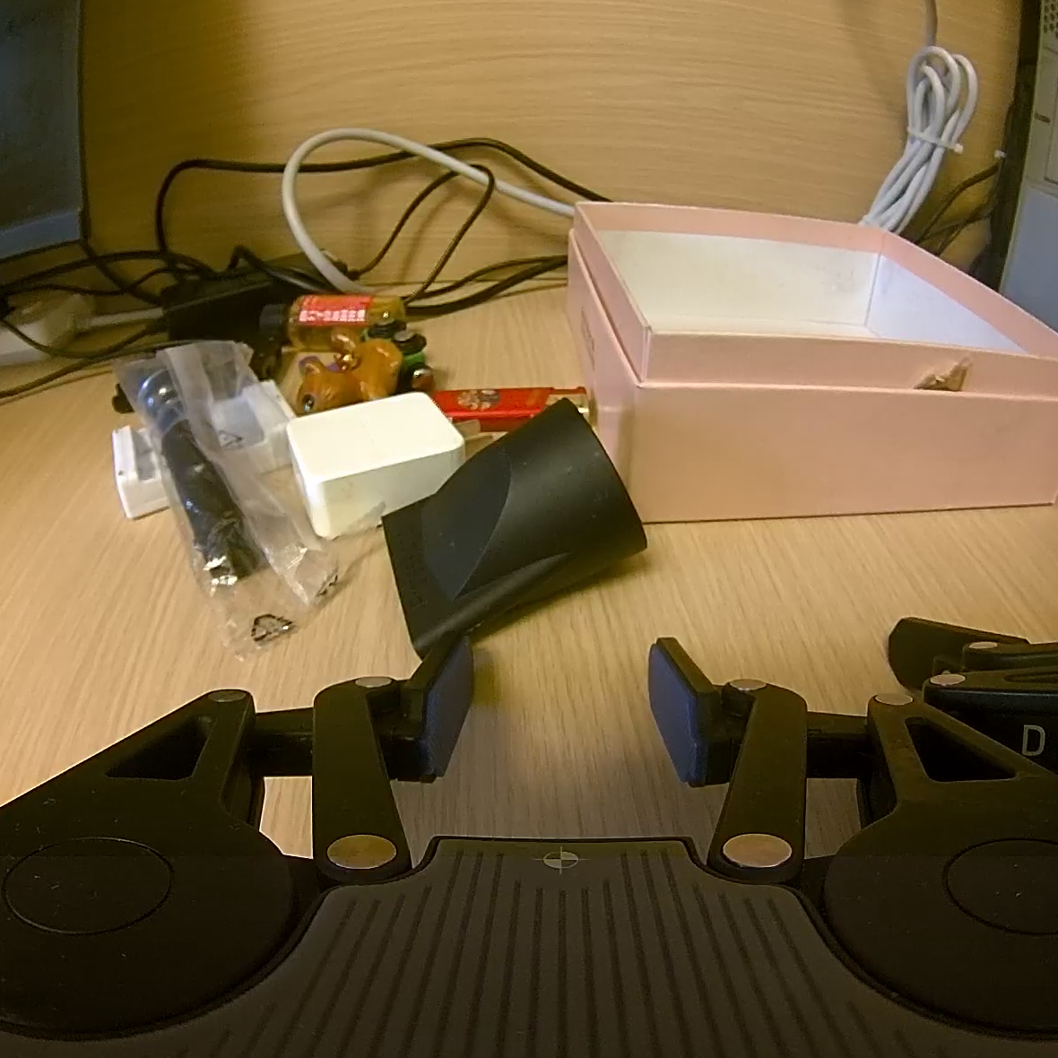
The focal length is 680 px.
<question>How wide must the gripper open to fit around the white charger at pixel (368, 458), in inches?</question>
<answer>2.2 inches.</answer>
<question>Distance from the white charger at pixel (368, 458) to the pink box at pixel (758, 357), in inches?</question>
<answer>4.9 inches.</answer>
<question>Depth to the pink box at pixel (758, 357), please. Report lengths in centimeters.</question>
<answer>19.2 centimeters.</answer>
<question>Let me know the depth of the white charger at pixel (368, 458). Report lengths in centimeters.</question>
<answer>21.0 centimeters.</answer>
